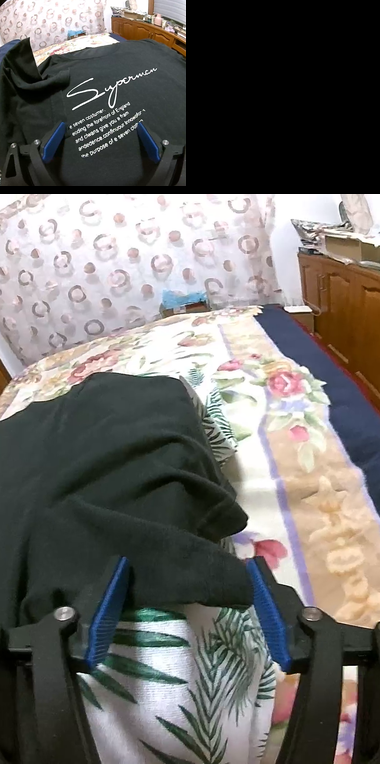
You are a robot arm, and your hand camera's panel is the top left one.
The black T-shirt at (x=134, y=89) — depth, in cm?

About 14.7 cm.

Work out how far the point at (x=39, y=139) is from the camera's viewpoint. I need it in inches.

About 4.2 in.

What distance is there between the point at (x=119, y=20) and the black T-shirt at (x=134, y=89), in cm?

About 205.8 cm.

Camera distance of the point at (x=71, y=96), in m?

About 0.151 m.

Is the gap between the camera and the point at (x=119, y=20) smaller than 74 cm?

No.

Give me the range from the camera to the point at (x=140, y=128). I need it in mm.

About 96 mm.

